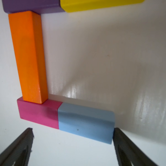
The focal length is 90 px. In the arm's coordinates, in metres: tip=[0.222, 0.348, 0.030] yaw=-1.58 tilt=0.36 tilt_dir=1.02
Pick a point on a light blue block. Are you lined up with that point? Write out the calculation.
Light blue block: at (85, 122)
Where the gripper would land: (74, 128)
Error right in the picture ≈ 0.012 m
Error up in the picture ≈ 0.010 m
Picture right, in the arm's axes = (cos(yaw), sin(yaw)) = (cos(-1.58), sin(-1.58)) = (-0.009, -1.000)
Picture up, in the arm's axes = (-sin(yaw), cos(yaw)) = (1.000, -0.009)
Move = error right × picture right + error up × picture up = 0.012 × (-0.009, -1.000) + 0.010 × (1.000, -0.009) = (0.010, -0.012) m
Goal = tip + move = (0.222, 0.348) + (0.010, -0.012) = (0.232, 0.336) m
Distance to move = √(0.010² + (-0.012)²) = 0.016 m
Lined up (within 0.02 m)? 0.016 < 0.02, so yes
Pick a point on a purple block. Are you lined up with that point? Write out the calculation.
Purple block: at (30, 5)
Where the gripper would land: (74, 128)
Error right in the picture ≈ -0.041 m
Error up in the picture ≈ 0.112 m
Picture right, in the arm's axes = (cos(yaw), sin(yaw)) = (cos(-1.58), sin(-1.58)) = (-0.009, -1.000)
Picture up, in the arm's axes = (-sin(yaw), cos(yaw)) = (1.000, -0.009)
Move = error right × picture right + error up × picture up = -0.041 × (-0.009, -1.000) + 0.112 × (1.000, -0.009) = (0.112, 0.040) m
Goal = tip + move = (0.222, 0.348) + (0.112, 0.040) = (0.334, 0.388) m
Distance to move = √(0.112² + 0.040²) = 0.119 m
Lined up (within 0.02 m)? 0.119 ≥ 0.02, so no
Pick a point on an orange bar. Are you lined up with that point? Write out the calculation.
Orange bar: at (28, 57)
Where the gripper would land: (74, 128)
Error right in the picture ≈ -0.052 m
Error up in the picture ≈ 0.071 m
Picture right, in the arm's axes = (cos(yaw), sin(yaw)) = (cos(-1.58), sin(-1.58)) = (-0.009, -1.000)
Picture up, in the arm's axes = (-sin(yaw), cos(yaw)) = (1.000, -0.009)
Move = error right × picture right + error up × picture up = -0.052 × (-0.009, -1.000) + 0.071 × (1.000, -0.009) = (0.071, 0.051) m
Goal = tip + move = (0.222, 0.348) + (0.071, 0.051) = (0.293, 0.399) m
Distance to move = √(0.071² + 0.051²) = 0.087 m
Lined up (within 0.02 m)? 0.087 ≥ 0.02, so no
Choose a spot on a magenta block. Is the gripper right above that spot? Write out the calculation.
Magenta block: at (38, 112)
Where the gripper would land: (74, 128)
Error right in the picture ≈ -0.047 m
Error up in the picture ≈ 0.009 m
Picture right, in the arm's axes = (cos(yaw), sin(yaw)) = (cos(-1.58), sin(-1.58)) = (-0.009, -1.000)
Picture up, in the arm's axes = (-sin(yaw), cos(yaw)) = (1.000, -0.009)
Move = error right × picture right + error up × picture up = -0.047 × (-0.009, -1.000) + 0.009 × (1.000, -0.009) = (0.009, 0.047) m
Goal = tip + move = (0.222, 0.348) + (0.009, 0.047) = (0.231, 0.395) m
Distance to move = √(0.009² + 0.047²) = 0.048 m
Lined up (within 0.02 m)? 0.048 ≥ 0.02, so no
